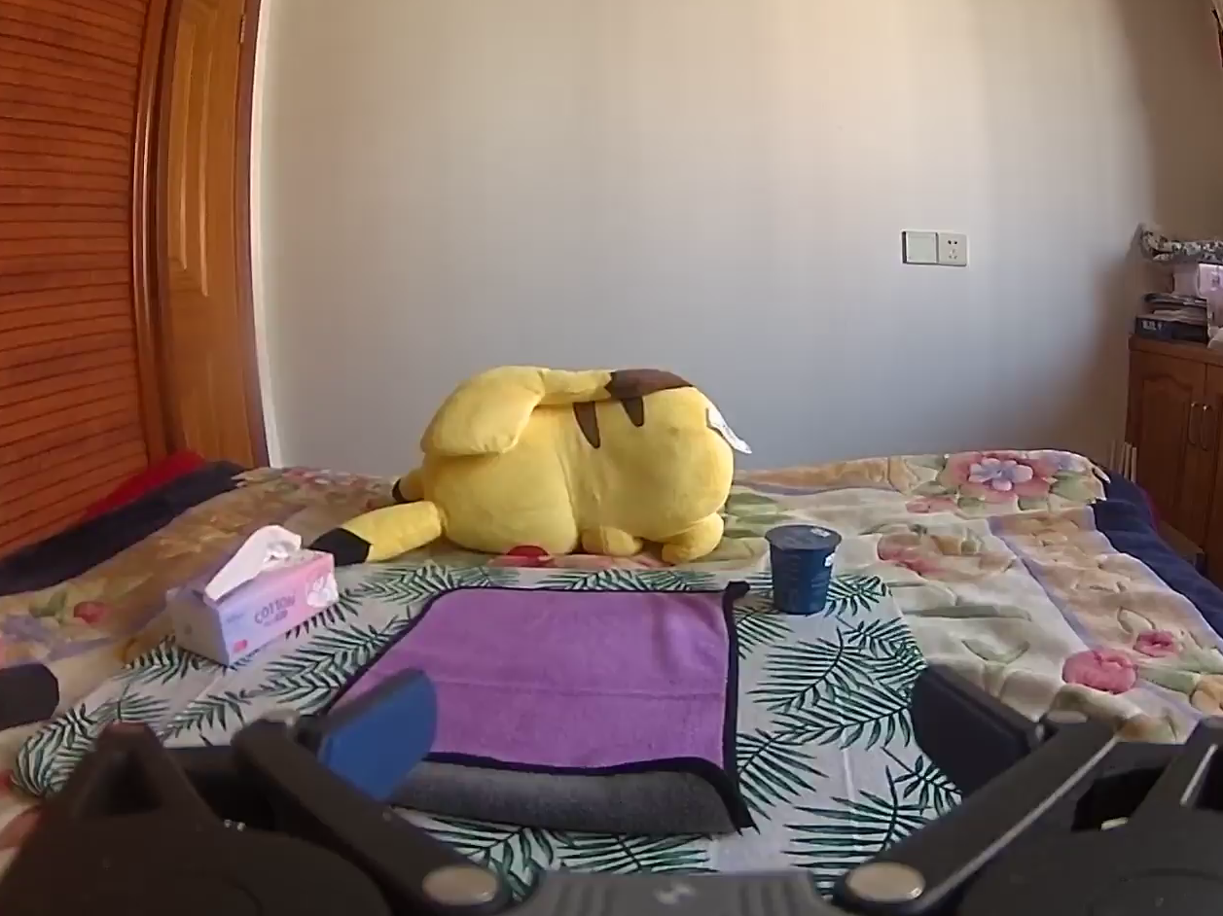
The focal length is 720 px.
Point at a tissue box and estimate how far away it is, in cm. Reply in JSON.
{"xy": [227, 628], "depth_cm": 51.7}
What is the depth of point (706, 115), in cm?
164.4
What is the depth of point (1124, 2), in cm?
138.7
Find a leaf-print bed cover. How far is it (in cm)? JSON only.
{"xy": [1011, 593], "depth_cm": 70.3}
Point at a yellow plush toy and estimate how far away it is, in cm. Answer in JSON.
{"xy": [535, 457], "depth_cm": 83.7}
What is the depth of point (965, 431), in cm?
180.0
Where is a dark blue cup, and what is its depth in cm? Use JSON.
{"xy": [800, 548], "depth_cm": 62.2}
